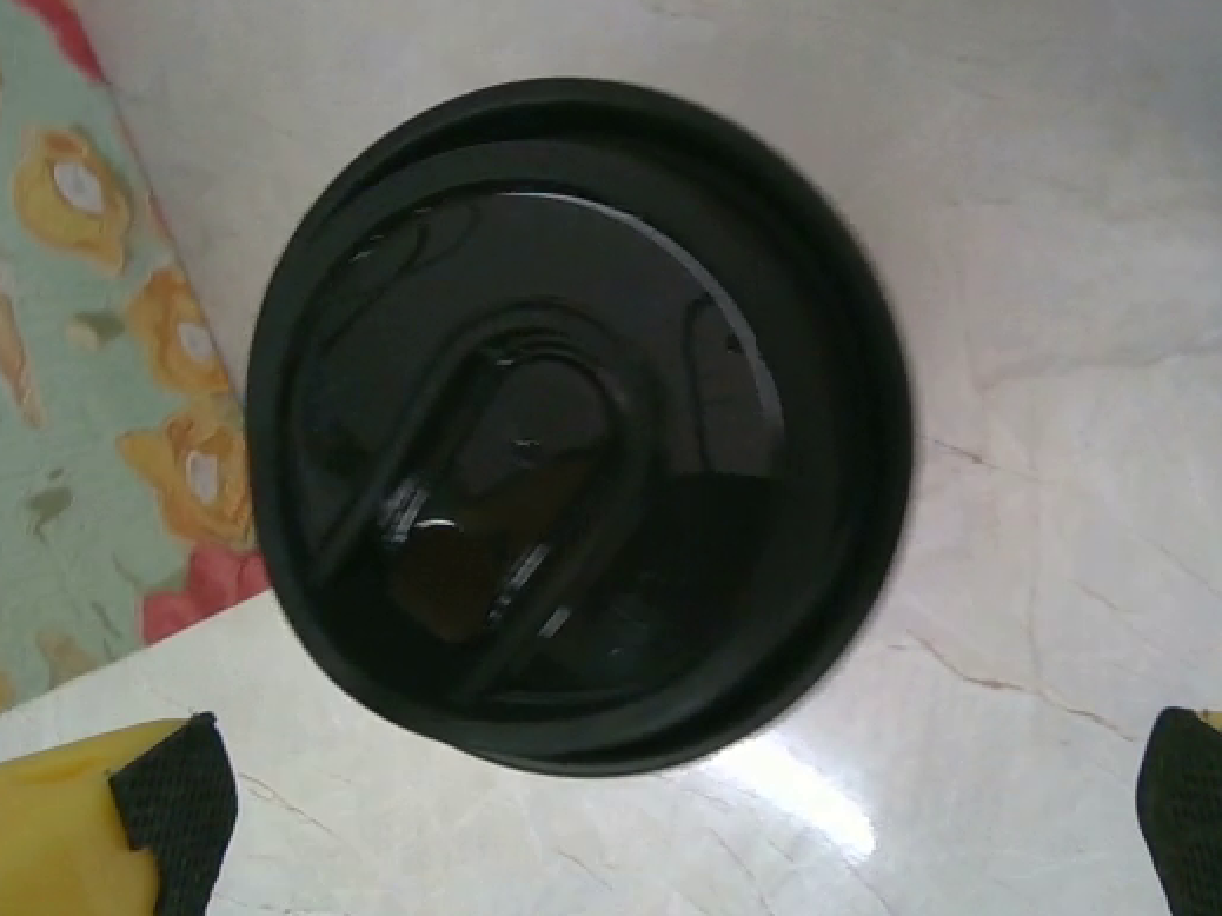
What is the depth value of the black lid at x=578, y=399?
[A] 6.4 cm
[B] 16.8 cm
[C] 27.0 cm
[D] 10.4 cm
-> [D] 10.4 cm
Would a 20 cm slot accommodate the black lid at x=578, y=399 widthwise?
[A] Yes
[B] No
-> [A] Yes
